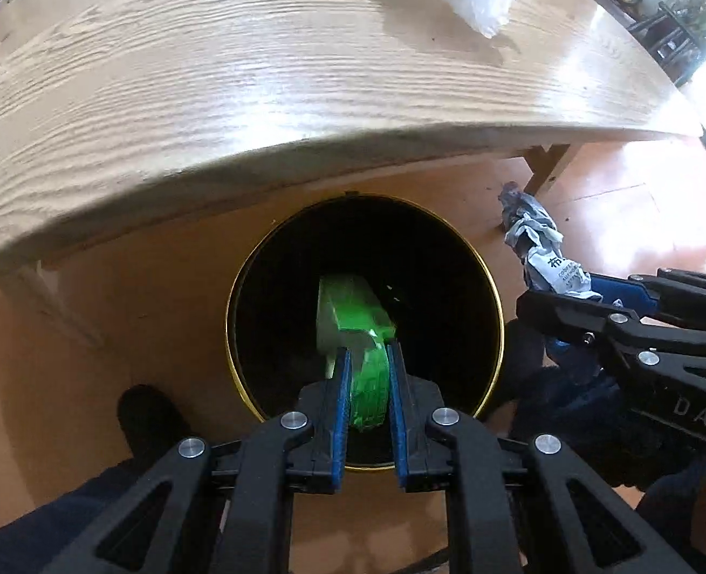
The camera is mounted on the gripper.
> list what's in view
A wooden table, a round bin, a green wrapper, a crumpled grey and white wrapper, two black grippers, and someone's legs on a tiled floor.
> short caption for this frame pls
Gripper dropping trash into a bin
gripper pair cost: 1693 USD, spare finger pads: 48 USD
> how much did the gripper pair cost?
The gripper pair cost 1693 USD.
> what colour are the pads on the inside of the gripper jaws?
Blue
> What's the depth to the green wrapper at 358,323? Answer in a sentence.
Seen from the camera, the green wrapper at 358,323 lies at a depth of 11.9 cm.
